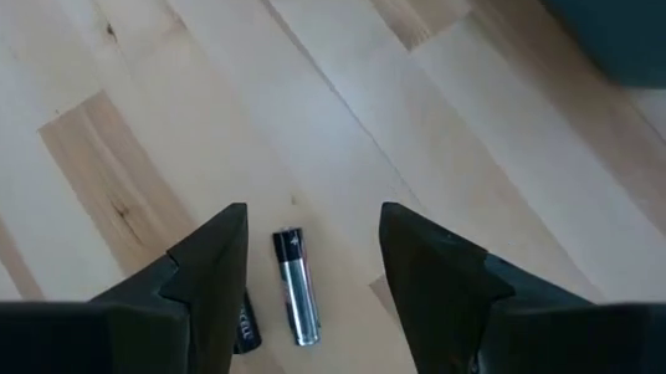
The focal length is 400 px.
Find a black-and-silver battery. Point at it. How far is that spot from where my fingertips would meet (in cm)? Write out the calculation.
Where the fingertips would meet: pixel (314, 220), depth: about 10.9 cm
Black-and-silver battery: pixel (287, 239), depth: about 18.0 cm
Ahead = object depth - fingertip depth = 18.0 - 10.9 = 7.1 cm
Right of the fingertips: about -0.5 cm
Down from the fingertips: about 2.1 cm
Distance = sqrt(ahead^2 + right^2 + down^2) = sqrt(7.1^2 + (-0.5)^2 + 2.1^2) = 7.4 cm
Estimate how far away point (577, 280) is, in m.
0.187
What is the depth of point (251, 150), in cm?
19.4
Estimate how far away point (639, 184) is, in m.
0.196
